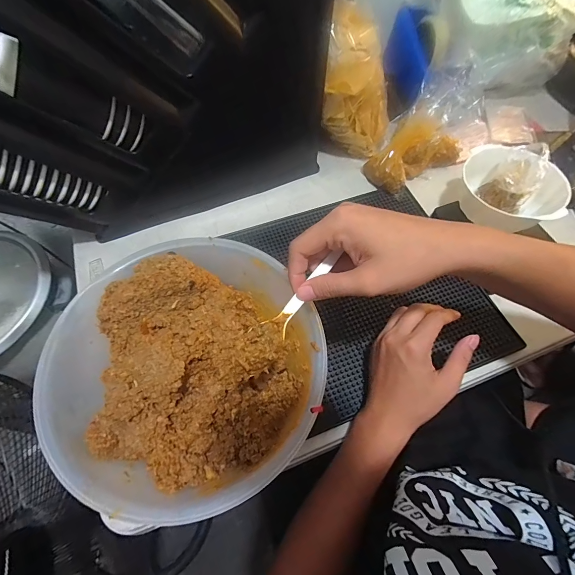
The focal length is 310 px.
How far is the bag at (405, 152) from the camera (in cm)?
50.4
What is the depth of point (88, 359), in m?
0.242
